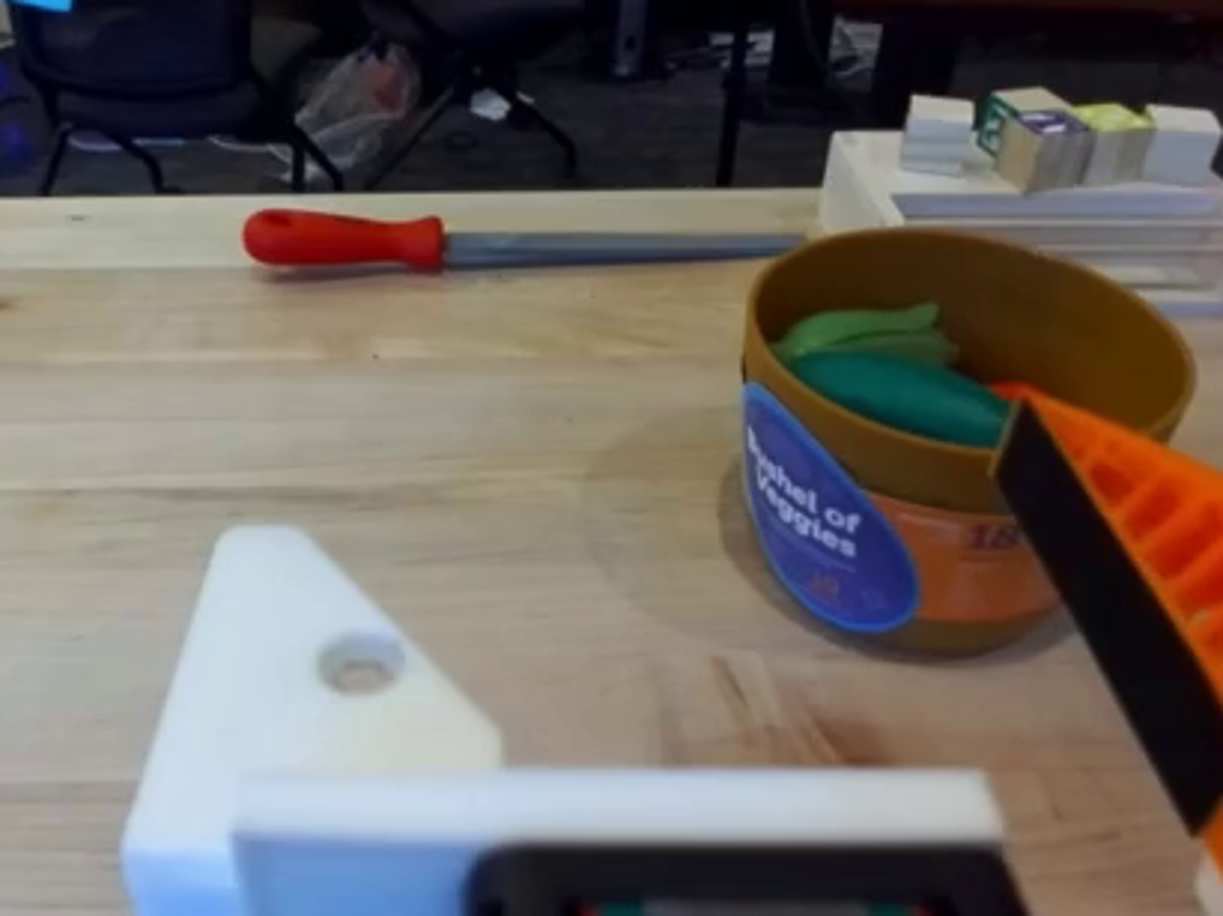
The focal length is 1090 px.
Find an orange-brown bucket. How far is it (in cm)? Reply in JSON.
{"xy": [896, 547], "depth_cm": 33.5}
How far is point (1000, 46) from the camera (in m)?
3.23
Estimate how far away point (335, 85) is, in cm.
288.2
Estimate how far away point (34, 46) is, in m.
1.89
